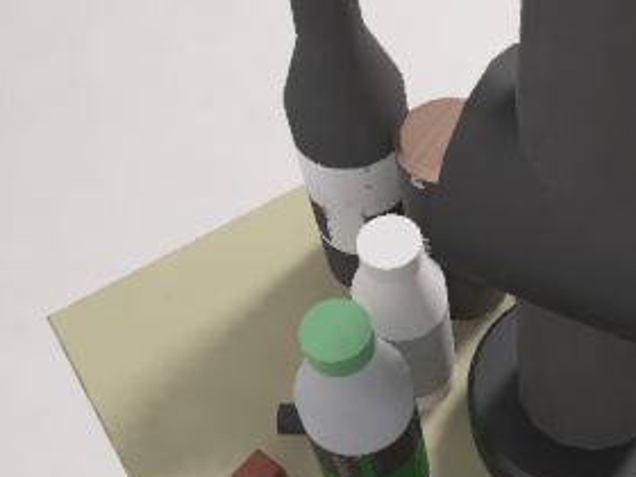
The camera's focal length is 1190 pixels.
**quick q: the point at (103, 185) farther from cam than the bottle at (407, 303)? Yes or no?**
yes

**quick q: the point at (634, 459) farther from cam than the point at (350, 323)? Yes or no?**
yes

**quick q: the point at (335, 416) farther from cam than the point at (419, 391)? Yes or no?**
no

